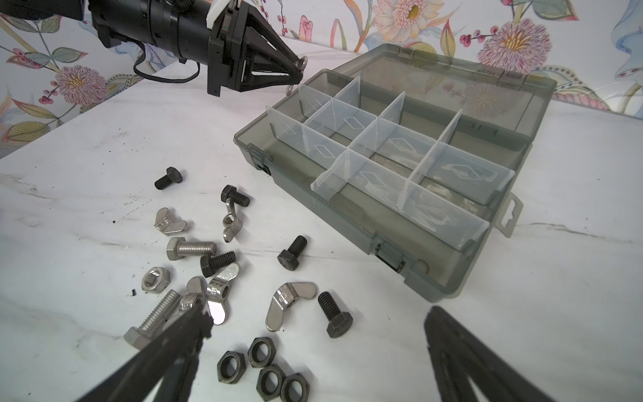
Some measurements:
Looking down the gripper's axis, the fingertips are behind the wing nuts by 8.2 centimetres.
The distance from the fingertips to the screws is 21.3 centimetres.
The sideways correction needed to align the end effector with the wing nuts is 2.0 centimetres left.
